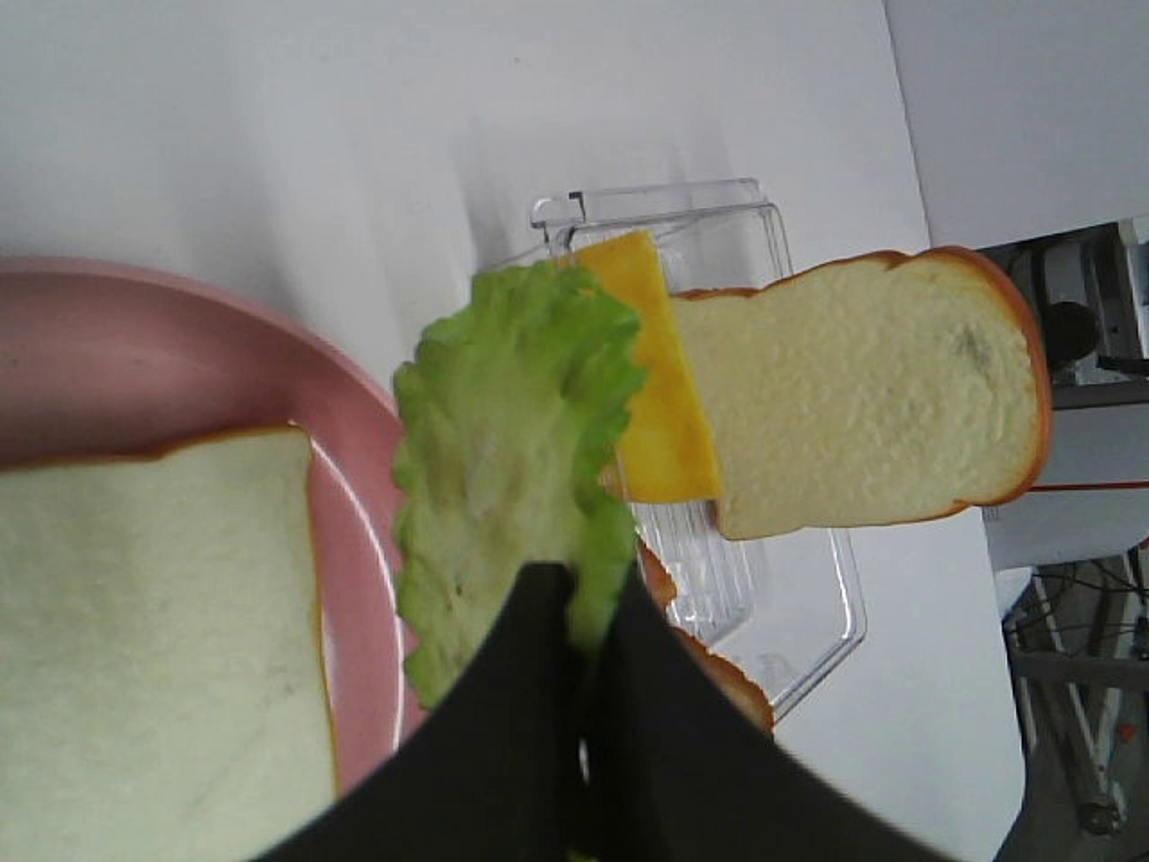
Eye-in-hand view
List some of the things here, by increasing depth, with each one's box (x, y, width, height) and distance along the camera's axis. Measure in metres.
1. white bread slice: [0, 427, 336, 435]; 0.195 m
2. pink plate: [0, 259, 418, 533]; 0.207 m
3. yellow cheese slice: [576, 232, 146, 271]; 0.260 m
4. white bread slice: [673, 248, 379, 291]; 0.328 m
5. clear plastic container: [519, 178, 346, 540]; 0.421 m

